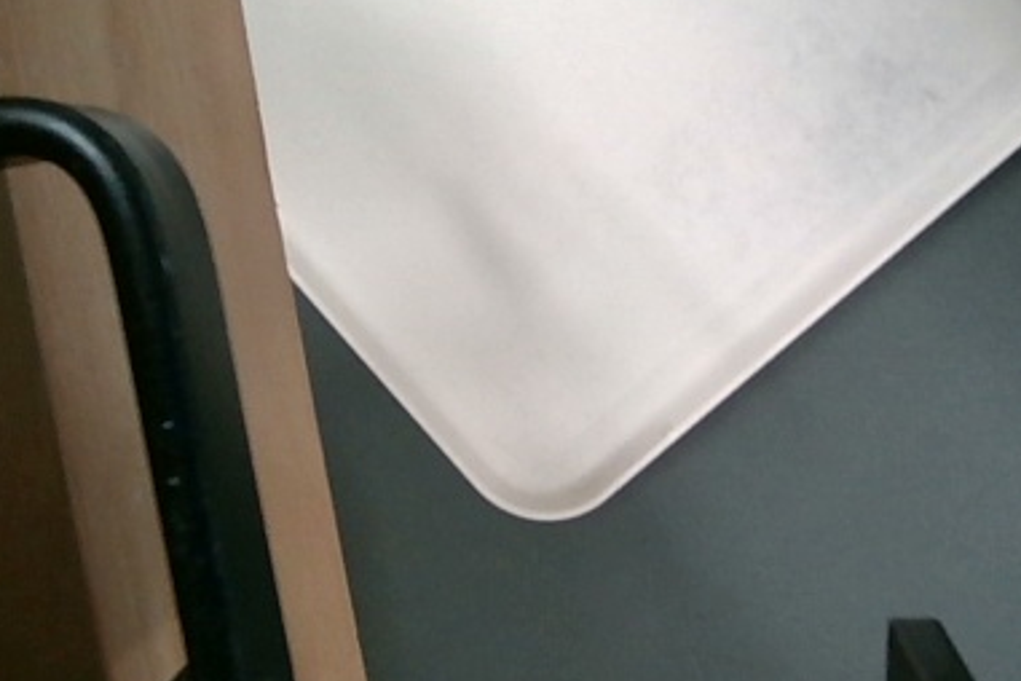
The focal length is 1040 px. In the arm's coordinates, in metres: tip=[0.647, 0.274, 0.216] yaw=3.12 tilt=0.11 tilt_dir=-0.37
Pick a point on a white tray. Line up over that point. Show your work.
White tray: at (639, 30)
Spot straight below the gripper: (676, 371)
Offset right in the picture ≈ -0.012 m
Offset up in the picture ≈ 0.125 m
Picture right, in the arm's axes = (cos(yaw), sin(yaw)) = (cos(3.12), sin(3.12)) = (-1.000, 0.022)
Picture up, in the arm's axes = (-sin(yaw), cos(yaw)) = (-0.022, -1.000)
Move = offset right × picture right + offset up × picture up = -0.012 × (-1.000, 0.022) + 0.125 × (-0.022, -1.000) = (0.009, -0.125) m
New position = tip + move = (0.647, 0.274) + (0.009, -0.125) = (0.656, 0.149) m
Distance to move = √(0.009² + (-0.125)²) = 0.125 m
Lined up already (within 0.02 m)? 0.125 ≥ 0.02, so no
